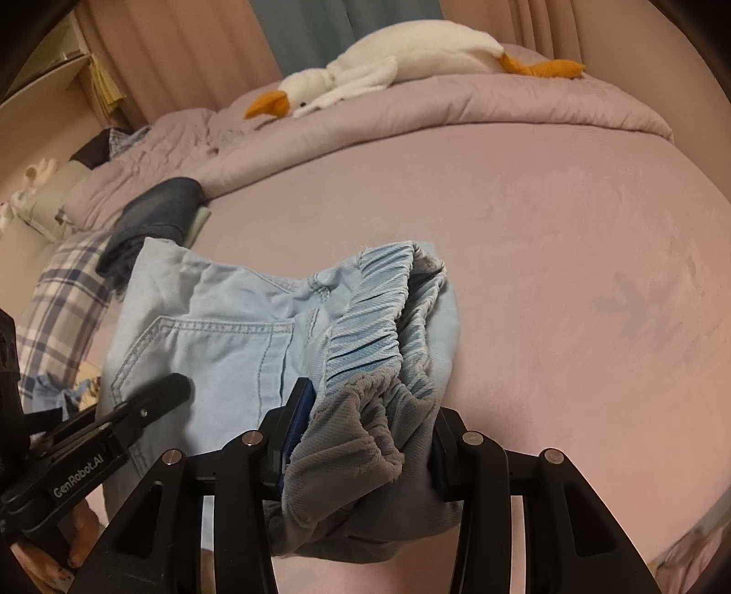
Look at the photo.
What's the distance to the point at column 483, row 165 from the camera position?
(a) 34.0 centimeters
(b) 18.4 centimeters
(a) 34.0 centimeters
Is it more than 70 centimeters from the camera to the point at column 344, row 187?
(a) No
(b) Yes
(a) No
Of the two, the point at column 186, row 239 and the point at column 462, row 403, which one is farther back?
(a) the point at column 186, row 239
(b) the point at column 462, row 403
(a) the point at column 186, row 239
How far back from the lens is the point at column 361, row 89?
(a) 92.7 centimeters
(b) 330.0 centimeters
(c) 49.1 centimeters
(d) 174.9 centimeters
(c) 49.1 centimeters
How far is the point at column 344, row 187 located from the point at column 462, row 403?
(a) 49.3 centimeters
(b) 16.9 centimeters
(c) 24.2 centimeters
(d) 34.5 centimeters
(d) 34.5 centimeters
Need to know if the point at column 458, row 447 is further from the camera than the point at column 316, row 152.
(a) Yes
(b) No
(b) No
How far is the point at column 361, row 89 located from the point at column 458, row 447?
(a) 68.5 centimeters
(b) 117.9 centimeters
(a) 68.5 centimeters
